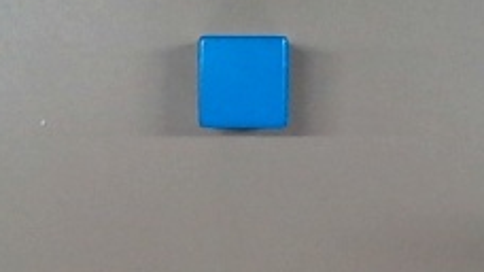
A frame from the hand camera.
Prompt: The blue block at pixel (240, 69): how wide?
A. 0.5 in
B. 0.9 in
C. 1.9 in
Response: C.

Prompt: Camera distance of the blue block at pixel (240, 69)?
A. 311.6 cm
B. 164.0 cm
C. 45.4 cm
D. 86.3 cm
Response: C.

